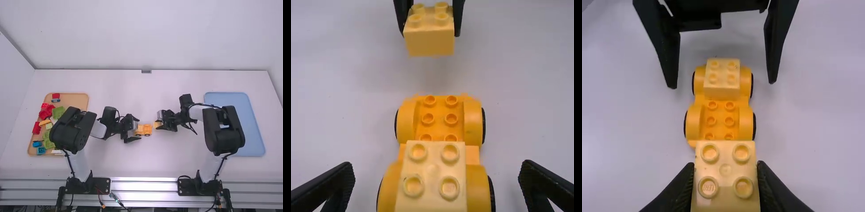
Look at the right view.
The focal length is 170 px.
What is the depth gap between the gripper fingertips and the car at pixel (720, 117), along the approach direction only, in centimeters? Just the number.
6.4
